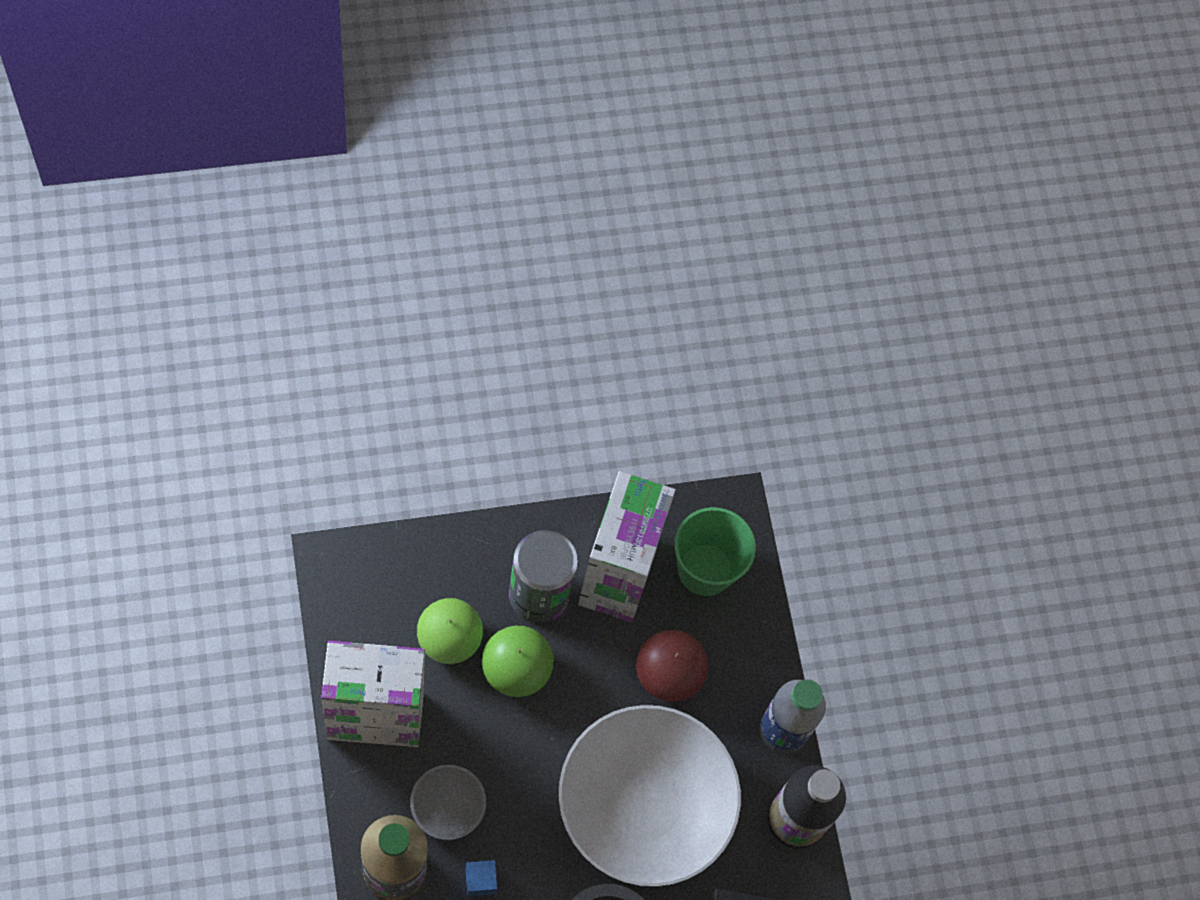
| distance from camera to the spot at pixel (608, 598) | 2.27 metres |
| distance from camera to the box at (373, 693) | 2.09 metres |
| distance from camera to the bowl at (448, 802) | 2.22 metres |
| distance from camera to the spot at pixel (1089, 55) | 3.50 metres |
